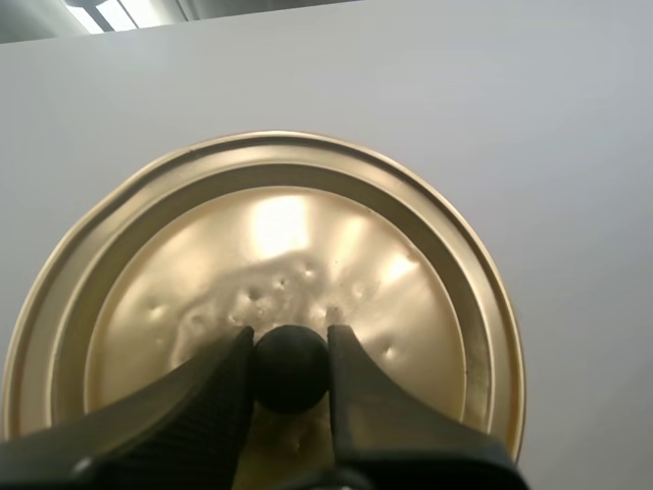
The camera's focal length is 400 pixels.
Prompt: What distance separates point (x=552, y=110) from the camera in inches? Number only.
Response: 16.7

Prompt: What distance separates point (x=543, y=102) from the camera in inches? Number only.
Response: 16.7

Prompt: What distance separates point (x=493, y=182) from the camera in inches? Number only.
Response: 16.4

